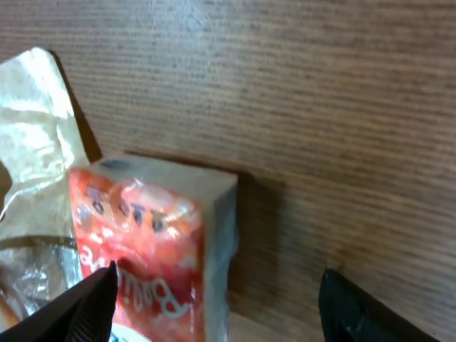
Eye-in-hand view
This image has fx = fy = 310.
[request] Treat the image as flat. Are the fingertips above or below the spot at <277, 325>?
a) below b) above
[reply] b) above
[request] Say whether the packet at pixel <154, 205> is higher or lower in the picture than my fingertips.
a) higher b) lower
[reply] a) higher
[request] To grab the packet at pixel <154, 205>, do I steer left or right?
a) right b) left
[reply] b) left
